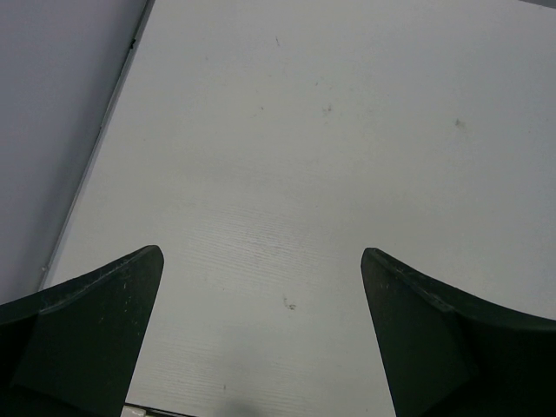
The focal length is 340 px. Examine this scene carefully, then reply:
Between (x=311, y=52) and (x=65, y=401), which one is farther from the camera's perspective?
(x=311, y=52)

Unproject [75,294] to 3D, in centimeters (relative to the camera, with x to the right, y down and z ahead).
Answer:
(-5.3, 2.1, 8.9)

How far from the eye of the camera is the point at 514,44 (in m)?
0.52

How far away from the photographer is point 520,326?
0.197 ft

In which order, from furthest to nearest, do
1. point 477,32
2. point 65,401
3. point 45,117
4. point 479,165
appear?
1. point 477,32
2. point 479,165
3. point 45,117
4. point 65,401

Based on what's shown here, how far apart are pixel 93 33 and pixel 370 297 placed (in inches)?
18.85

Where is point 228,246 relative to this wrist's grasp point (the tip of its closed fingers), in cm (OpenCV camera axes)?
(-5.0, 2.2, 27.1)

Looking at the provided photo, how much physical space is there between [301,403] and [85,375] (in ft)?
1.15

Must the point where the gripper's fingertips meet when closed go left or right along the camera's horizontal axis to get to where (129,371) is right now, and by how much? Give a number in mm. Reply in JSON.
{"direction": "left", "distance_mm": 45}

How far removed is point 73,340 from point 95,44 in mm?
472

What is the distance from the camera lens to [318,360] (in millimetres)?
396

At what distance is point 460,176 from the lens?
464 millimetres

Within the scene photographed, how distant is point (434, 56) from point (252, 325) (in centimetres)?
47.0

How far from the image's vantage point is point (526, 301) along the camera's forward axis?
42.9cm

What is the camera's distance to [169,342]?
1.276 ft

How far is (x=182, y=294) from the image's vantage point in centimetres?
40.3

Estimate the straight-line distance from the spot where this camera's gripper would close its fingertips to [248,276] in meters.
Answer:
0.27

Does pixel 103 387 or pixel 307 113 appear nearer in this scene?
pixel 103 387

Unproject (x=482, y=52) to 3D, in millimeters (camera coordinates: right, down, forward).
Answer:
(322, -250, 517)

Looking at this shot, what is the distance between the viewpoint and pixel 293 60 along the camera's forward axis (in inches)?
19.28

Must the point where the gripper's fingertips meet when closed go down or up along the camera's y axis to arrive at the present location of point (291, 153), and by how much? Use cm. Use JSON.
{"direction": "up", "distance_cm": 9.9}

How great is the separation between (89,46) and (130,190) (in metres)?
0.19

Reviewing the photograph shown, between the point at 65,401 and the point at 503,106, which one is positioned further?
the point at 503,106

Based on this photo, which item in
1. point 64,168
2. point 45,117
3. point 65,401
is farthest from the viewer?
point 64,168

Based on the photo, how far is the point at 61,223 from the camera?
0.43m

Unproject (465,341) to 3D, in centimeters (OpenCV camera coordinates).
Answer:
(4.0, 2.6, 7.0)

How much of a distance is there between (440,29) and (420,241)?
339 millimetres
